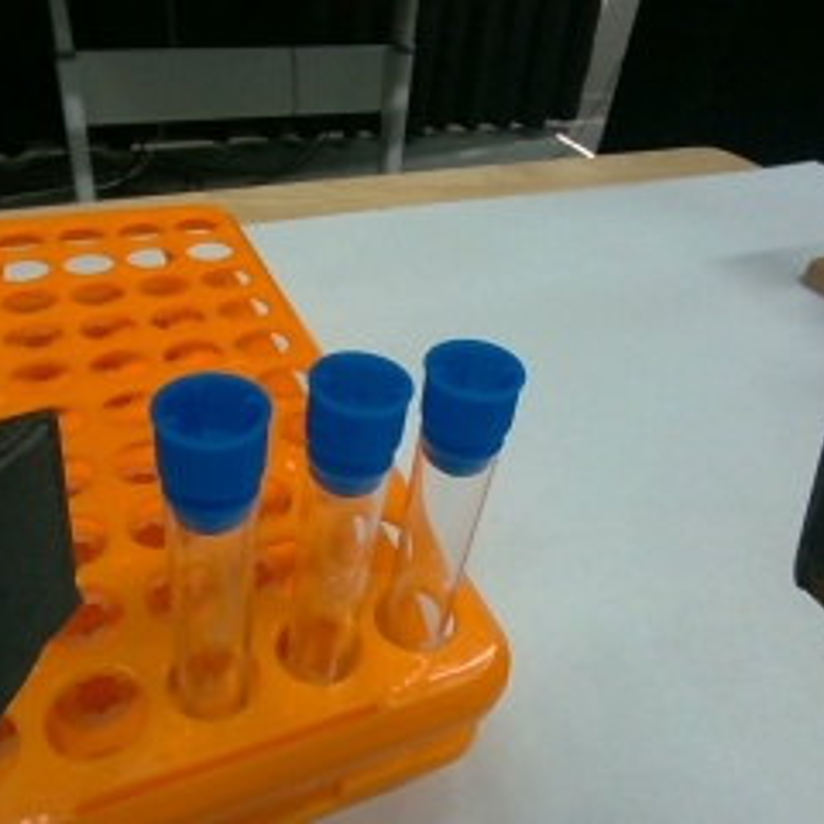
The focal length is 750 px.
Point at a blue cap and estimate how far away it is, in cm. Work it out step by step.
Position in the image: (211, 406)
Opposite edges: (211, 372), (211, 533)
Size in pixels = 533 - 372 = 161 px
True size ~ 2.3 cm
Distance from the camera = focal length * true size / size in pixels = 750 * 2.3 / 161 = 10.7 cm
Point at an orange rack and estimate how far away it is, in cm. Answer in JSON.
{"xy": [66, 307], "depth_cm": 24.9}
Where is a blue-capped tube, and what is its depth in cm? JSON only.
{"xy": [472, 369], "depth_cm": 12.4}
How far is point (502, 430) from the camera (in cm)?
12.4
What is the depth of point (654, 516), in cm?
26.6
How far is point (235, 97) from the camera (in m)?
1.684
